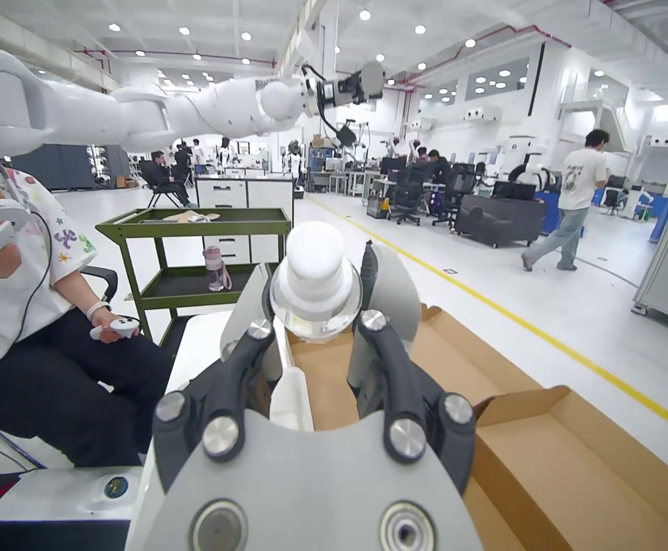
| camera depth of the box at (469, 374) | 0.49 m. |
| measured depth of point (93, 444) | 0.50 m. |
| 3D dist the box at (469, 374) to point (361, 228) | 3.34 m. |
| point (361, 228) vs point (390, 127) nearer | Point (361, 228). |
